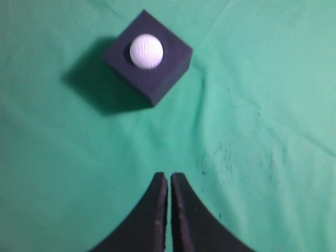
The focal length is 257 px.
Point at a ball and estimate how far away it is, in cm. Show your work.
Position in the image: (146, 51)
Endpoints: (146, 33), (146, 69)
Size in the image = 69 − 33 = 36 px
Physical size ≈ 4.3 cm
Depth = focal length × physical size / size in the image = 257 × 4.3 / 36 = 30.7 cm
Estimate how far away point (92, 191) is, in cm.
37.4
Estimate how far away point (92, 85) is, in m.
0.396
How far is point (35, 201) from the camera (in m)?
0.372
